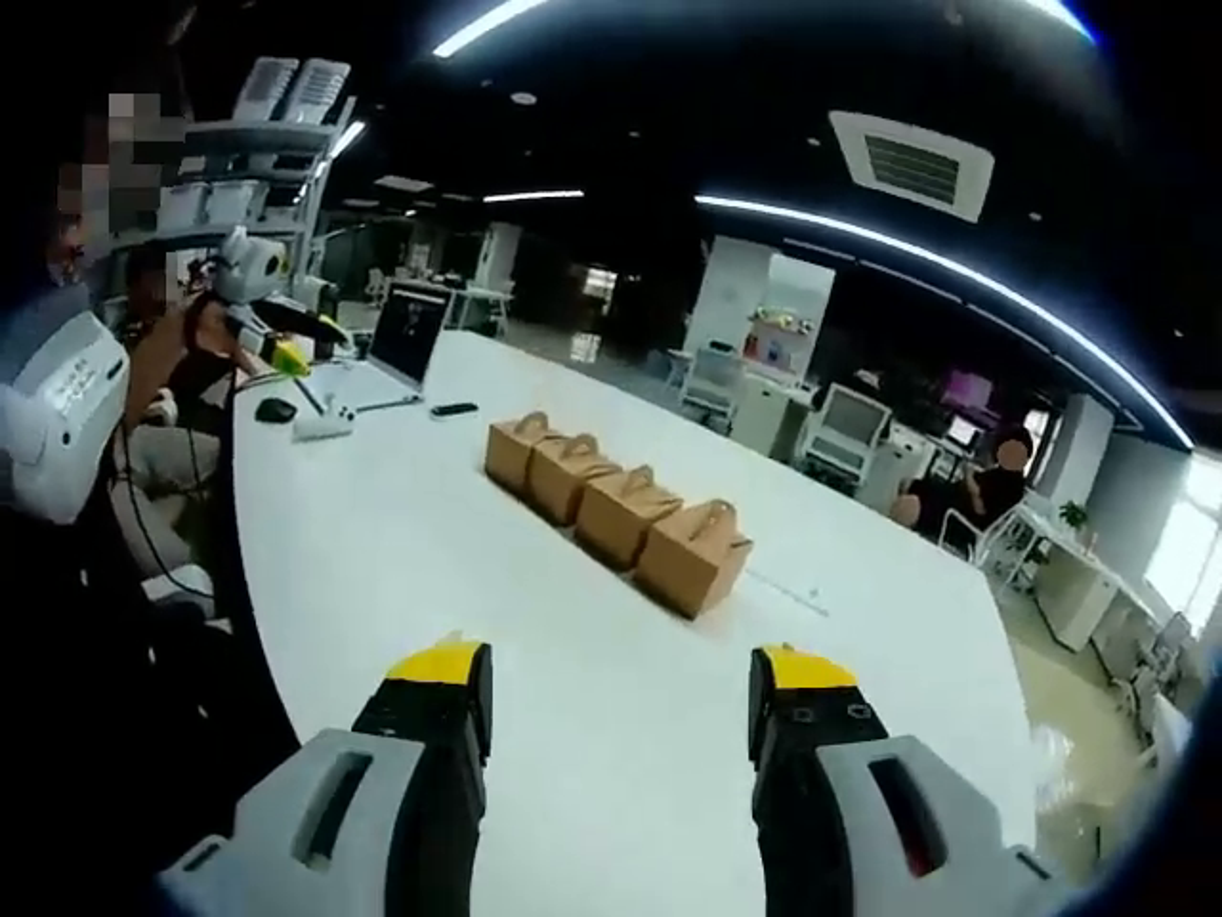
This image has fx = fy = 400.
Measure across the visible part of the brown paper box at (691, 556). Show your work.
Real size ≈ 14.0 cm
Edges: (663, 603), (725, 502)
Size in pixels = √((725 - 663)² + (603 - 502)²) = 119 px
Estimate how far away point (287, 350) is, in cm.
27.8
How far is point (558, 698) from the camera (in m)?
0.300
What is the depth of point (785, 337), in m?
3.707
